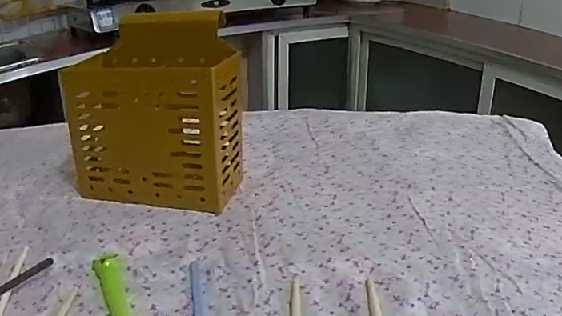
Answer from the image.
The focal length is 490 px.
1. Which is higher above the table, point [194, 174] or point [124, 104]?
point [124, 104]
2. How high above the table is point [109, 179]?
around 2.0 cm
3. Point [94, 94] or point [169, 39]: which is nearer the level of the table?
point [94, 94]
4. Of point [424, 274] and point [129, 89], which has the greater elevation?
point [129, 89]
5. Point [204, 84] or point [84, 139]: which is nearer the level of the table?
point [84, 139]
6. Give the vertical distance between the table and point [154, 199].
around 0.0 cm
